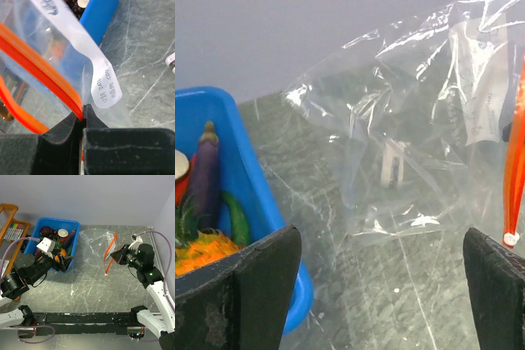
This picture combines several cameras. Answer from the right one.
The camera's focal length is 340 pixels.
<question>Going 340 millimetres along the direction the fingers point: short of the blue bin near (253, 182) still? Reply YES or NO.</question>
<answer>NO</answer>
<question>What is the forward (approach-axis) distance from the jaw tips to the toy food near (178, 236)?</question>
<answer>5.1 inches</answer>
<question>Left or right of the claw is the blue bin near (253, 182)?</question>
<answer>Left</answer>
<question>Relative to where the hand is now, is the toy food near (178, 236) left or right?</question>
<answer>Left</answer>
